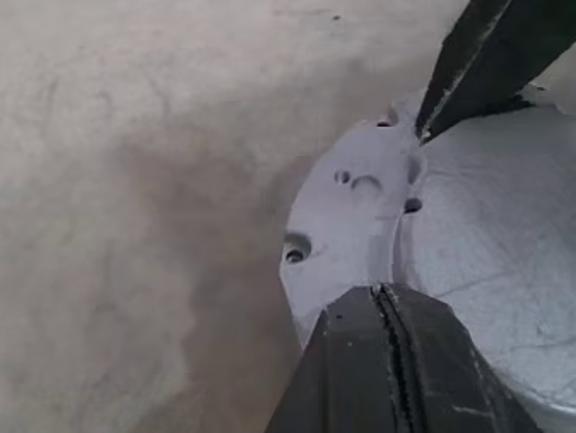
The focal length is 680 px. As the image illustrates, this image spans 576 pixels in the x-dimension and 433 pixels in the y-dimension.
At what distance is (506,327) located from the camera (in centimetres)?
9.6

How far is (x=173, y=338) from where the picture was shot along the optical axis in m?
0.130

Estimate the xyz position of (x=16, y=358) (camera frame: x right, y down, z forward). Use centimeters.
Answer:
(-5.1, 2.7, 12.7)

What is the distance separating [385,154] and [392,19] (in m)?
0.082

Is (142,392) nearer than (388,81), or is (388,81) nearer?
(142,392)

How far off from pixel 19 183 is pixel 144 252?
1.39 inches

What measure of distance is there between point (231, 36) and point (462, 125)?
86 millimetres

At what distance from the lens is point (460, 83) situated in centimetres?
11.7

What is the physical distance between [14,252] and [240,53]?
78 millimetres

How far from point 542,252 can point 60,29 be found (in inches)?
5.60

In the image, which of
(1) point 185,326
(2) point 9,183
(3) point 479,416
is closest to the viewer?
(3) point 479,416

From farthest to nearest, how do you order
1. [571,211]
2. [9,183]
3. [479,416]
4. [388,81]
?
[388,81] → [9,183] → [571,211] → [479,416]

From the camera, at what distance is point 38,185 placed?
153 mm

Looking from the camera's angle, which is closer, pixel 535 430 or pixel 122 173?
pixel 535 430

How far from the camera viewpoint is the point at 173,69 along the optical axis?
17.8 cm

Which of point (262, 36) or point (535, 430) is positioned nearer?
point (535, 430)

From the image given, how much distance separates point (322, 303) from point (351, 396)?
3.9cm

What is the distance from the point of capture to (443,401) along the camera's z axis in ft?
0.219

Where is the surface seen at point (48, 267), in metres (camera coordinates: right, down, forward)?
(-0.049, 0.011, 0.140)

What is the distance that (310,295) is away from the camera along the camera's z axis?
10.8 centimetres

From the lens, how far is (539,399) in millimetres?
88

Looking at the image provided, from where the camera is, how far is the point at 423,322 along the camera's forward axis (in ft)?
0.285

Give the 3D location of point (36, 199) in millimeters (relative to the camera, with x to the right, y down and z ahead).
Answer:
(-55, -4, 151)
